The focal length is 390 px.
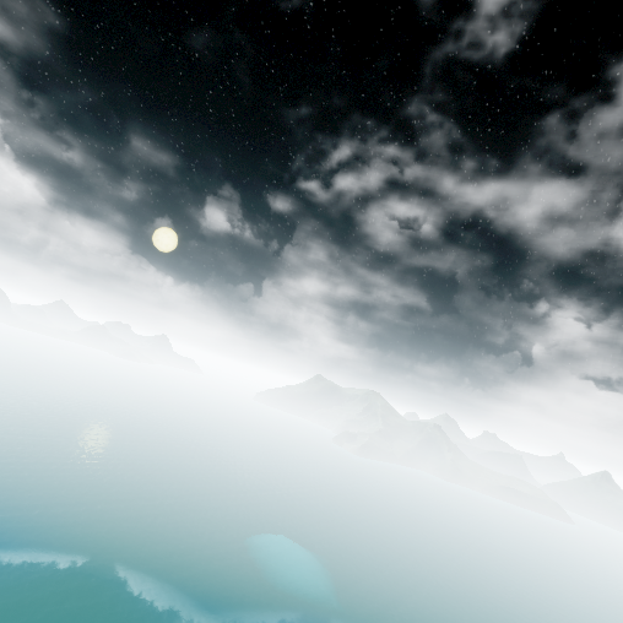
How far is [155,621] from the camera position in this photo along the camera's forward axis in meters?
62.2

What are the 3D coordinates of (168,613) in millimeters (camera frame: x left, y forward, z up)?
(26017, 65133, -54851)

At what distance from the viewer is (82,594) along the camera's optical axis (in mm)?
61356

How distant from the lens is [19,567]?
62.6 metres

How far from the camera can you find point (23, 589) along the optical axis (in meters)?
59.8

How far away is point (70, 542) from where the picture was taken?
7308 cm

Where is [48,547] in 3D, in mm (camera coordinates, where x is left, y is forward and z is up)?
(50325, 68252, -45343)

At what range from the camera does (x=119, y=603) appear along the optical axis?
206ft

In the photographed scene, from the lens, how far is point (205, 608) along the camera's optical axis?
68599 millimetres

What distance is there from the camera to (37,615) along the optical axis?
180ft

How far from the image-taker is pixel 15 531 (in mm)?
70285

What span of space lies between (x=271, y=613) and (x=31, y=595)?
42.3 metres

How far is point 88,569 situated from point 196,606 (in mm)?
21153

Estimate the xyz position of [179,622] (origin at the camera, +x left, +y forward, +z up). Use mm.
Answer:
(23521, 63765, -55199)
